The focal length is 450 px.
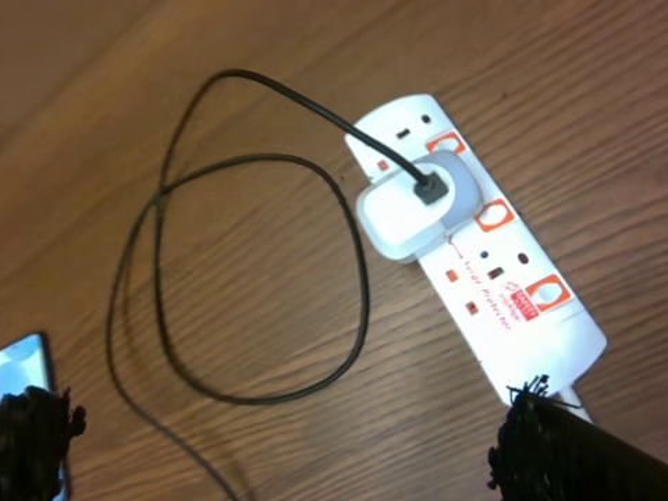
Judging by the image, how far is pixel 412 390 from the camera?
0.307 m

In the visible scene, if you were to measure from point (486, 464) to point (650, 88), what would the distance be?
25.0 centimetres

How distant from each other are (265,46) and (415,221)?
0.231 metres

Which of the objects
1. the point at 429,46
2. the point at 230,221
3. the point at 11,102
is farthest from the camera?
the point at 11,102

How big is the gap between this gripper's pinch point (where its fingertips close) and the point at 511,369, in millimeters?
207

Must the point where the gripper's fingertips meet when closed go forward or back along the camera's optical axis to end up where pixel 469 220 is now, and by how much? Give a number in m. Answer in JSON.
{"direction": "forward", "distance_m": 0.192}

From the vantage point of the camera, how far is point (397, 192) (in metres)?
0.270

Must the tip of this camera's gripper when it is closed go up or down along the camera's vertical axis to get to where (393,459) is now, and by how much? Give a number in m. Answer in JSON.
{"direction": "down", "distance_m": 0.104}

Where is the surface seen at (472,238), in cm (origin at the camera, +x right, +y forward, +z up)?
(8.3, 28.5, 0.7)

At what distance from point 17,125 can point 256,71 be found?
0.313 metres

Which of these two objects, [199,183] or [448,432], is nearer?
[448,432]

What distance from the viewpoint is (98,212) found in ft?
1.387

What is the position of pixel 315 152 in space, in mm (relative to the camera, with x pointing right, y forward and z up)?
(-16, 358, 78)

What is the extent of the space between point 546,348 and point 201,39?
383mm

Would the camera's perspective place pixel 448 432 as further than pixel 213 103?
No

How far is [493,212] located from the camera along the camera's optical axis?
286 mm

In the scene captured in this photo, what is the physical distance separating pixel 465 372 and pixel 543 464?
221 millimetres

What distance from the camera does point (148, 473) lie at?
0.359m

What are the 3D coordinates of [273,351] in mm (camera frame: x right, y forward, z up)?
(-47, 342, -77)

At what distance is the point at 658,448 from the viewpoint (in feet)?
0.859

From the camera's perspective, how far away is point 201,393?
0.354m

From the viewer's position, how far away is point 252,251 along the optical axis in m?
0.361

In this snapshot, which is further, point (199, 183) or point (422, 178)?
point (199, 183)

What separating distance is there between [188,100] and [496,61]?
0.857 feet

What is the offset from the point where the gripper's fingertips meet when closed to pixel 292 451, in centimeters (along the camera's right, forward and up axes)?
(-2.0, 23.0, -11.1)

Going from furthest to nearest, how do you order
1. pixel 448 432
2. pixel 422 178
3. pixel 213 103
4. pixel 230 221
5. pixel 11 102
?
pixel 11 102
pixel 213 103
pixel 230 221
pixel 448 432
pixel 422 178

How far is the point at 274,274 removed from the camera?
352mm
